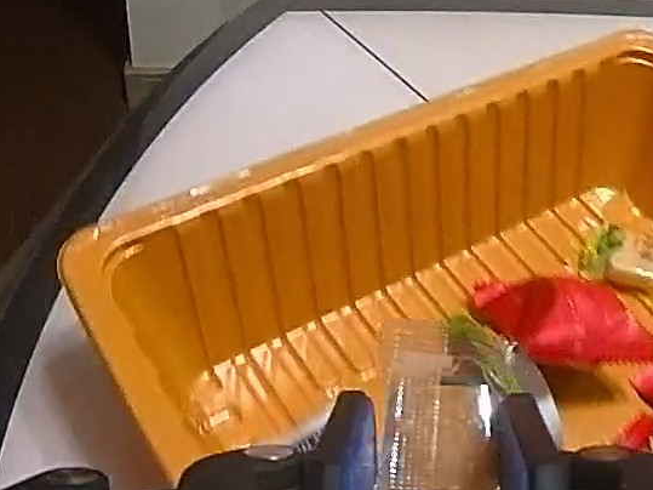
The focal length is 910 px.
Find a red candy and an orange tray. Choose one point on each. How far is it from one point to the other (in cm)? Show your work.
Red candy: pixel (566, 320), depth ~ 31.2 cm
Orange tray: pixel (229, 303), depth ~ 31.7 cm
Gap in the image plane ~ 12.0 cm
Depth gap = 31.7 - 31.2 = 0.5 cm
Distance = sqrt(gap in the image plane**2 + depth gap**2) = sqrt(12.0**2 + 0.5**2) = 12.0 cm
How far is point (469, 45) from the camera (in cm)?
49.8
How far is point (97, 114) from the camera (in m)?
1.493
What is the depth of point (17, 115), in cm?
146.9
